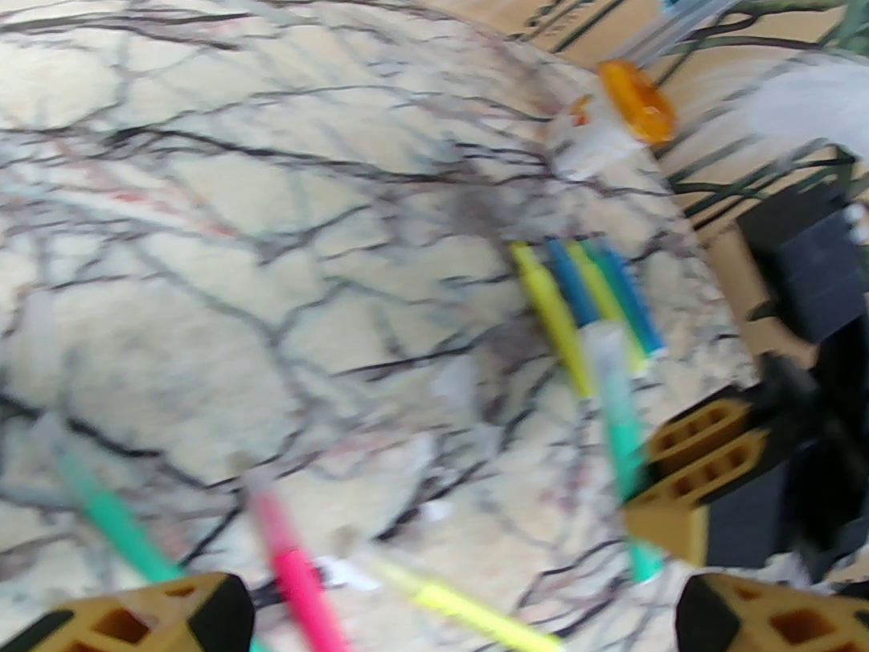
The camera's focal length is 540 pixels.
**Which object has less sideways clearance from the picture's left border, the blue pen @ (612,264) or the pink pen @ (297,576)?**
The pink pen.

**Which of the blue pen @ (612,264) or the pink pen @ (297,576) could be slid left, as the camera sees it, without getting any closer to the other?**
The pink pen.

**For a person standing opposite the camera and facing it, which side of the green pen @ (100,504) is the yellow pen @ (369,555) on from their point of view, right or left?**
Left.

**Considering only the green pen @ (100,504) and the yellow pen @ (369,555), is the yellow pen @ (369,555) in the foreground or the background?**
The background.

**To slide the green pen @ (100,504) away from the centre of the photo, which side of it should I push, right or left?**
Right.

